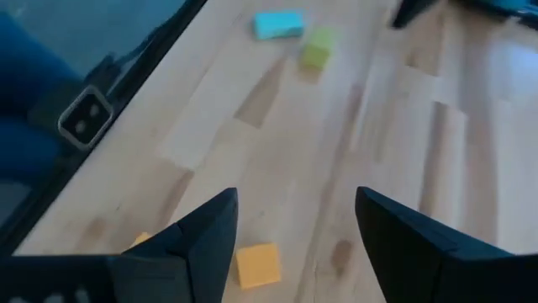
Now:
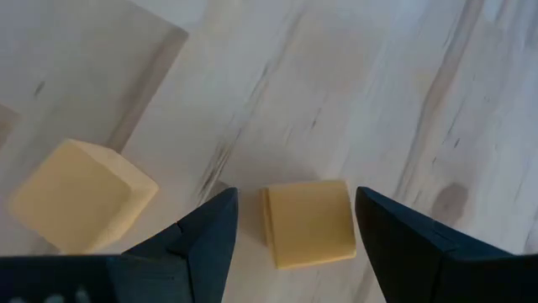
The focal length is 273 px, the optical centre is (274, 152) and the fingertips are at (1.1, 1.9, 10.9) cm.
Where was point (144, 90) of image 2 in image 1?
[172, 203]
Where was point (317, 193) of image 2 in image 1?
[260, 249]
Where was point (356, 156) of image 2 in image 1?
[286, 229]
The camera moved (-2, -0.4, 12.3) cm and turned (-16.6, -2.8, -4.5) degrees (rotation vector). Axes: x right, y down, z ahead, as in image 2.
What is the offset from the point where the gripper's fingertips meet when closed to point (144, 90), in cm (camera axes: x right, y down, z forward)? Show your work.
In image 1: (172, 203)
Lens distortion: small
With the camera's turn undone = (172, 203) rotated by (16.6, 2.8, 4.5) degrees = (187, 116)
Shift in x = 187 - 144 = 43 px
Pixels from centre = 187 - 274 = -87 px
Depth = (focal length * move right - pixels from centre * move ahead) / shift = (273 * (-2) - (-87) * 12.3) / 43 = (-546 - (-1070.1)) / 43 = 524.1 / 43 = 12.2 cm
Right of the camera = (x - centre x) * depth / focal length = (144 - 274) * 12.2 / 273 = -5.8 cm
Down from the camera = (y - centre y) * depth / focal length = (90 - 152) * 12.2 / 273 = -2.8 cm
Offset = (right, down, depth) - fingertips = (-5.8, -2.8, 12.2) - (1.1, 1.9, 10.9) = (-6.9, -4.7, 1.3) cm
Between the fingers? no
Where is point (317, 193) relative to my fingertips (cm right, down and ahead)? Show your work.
In image 1: (260, 249)
Lens distortion: small
With the camera's turn undone = (260, 249) rotated by (16.6, 2.8, 4.5) degrees = (270, 165)
Shift in x = 270 - 317 = -47 px
Pixels from centre = 270 - 274 = -4 px
Depth = (focal length * move right - pixels from centre * move ahead) / shift = (273 * (-2) - (-4) * 12.3) / (-47) = (-546 - (-49.2)) / (-47) = -496.8 / (-47) = 10.6 cm
Right of the camera = (x - centre x) * depth / focal length = (317 - 274) * 10.6 / 273 = 1.7 cm
Down from the camera = (y - centre y) * depth / focal length = (193 - 152) * 10.6 / 273 = 1.6 cm
Offset = (right, down, depth) - fingertips = (1.7, 1.6, 10.6) - (1.1, 1.9, 10.9) = (0.6, -0.3, -0.3) cm
Between the fingers? yes
